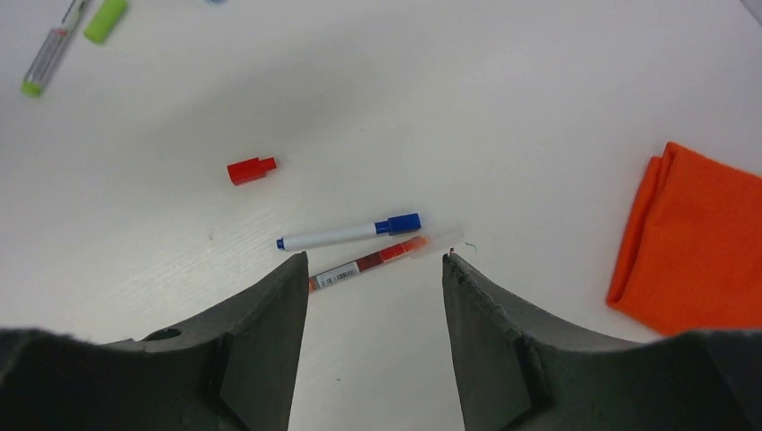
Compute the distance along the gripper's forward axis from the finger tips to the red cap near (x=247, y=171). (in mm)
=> That'd be 123 millimetres.
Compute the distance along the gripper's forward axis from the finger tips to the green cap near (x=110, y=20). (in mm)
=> That'd be 224 millimetres.
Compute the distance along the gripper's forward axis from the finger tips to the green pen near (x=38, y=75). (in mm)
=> That'd be 177 millimetres.
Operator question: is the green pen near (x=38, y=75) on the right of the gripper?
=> No.
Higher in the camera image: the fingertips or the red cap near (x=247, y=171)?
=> The red cap near (x=247, y=171) is higher in the camera image.
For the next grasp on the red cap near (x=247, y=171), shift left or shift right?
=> The answer is left.
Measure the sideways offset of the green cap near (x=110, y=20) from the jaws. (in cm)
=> 20.6 centimetres left, more or less.
